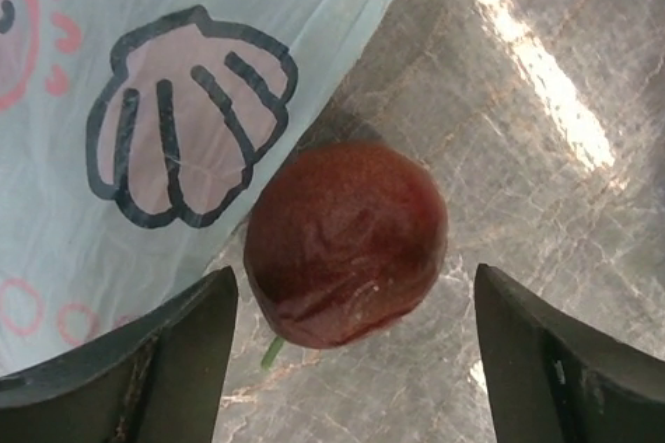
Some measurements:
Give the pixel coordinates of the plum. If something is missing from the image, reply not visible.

[345, 243]

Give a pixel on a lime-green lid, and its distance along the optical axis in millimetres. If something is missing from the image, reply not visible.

not visible

